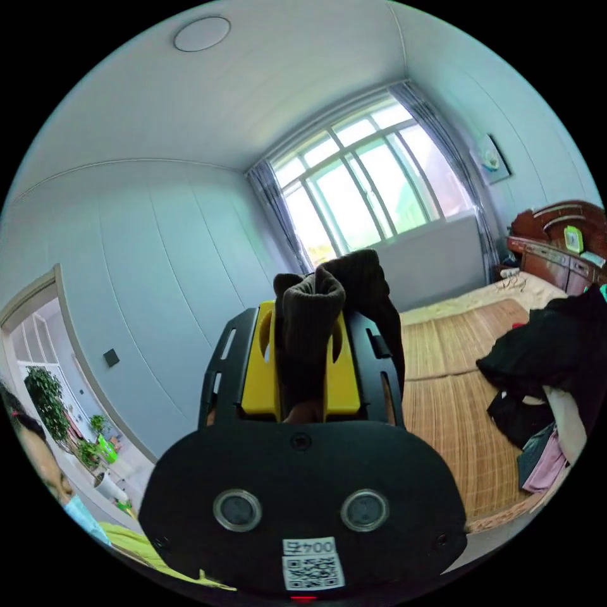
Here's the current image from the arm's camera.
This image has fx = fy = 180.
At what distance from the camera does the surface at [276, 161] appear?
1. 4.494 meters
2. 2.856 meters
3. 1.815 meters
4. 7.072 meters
2

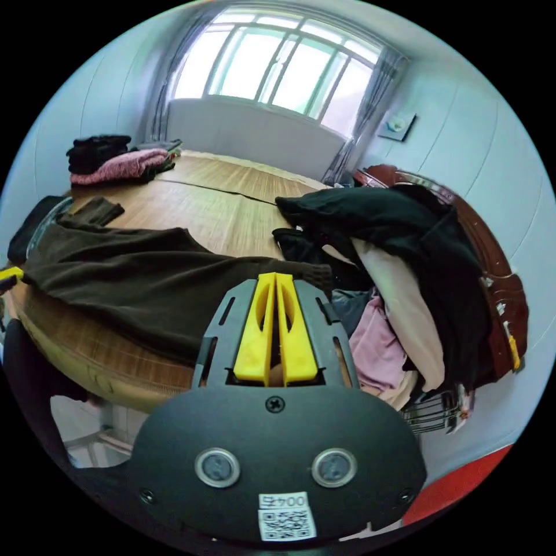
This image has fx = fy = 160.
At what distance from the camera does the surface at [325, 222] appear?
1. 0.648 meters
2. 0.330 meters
1

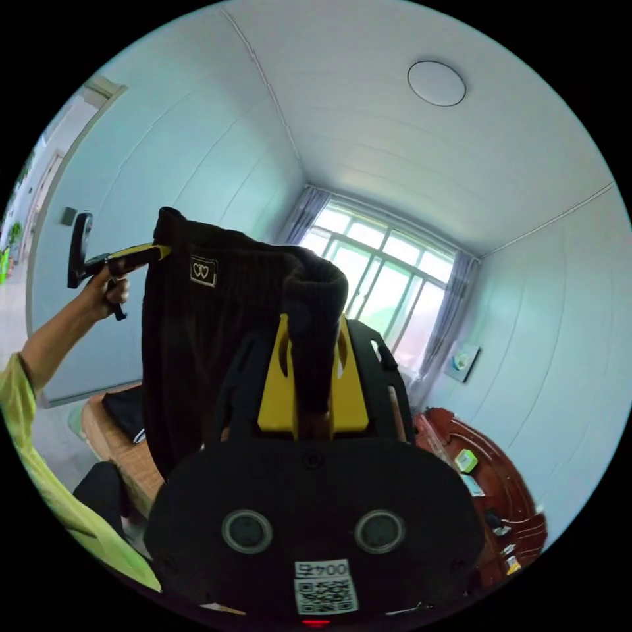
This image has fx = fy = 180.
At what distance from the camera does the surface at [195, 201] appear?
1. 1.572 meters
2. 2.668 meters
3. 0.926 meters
1

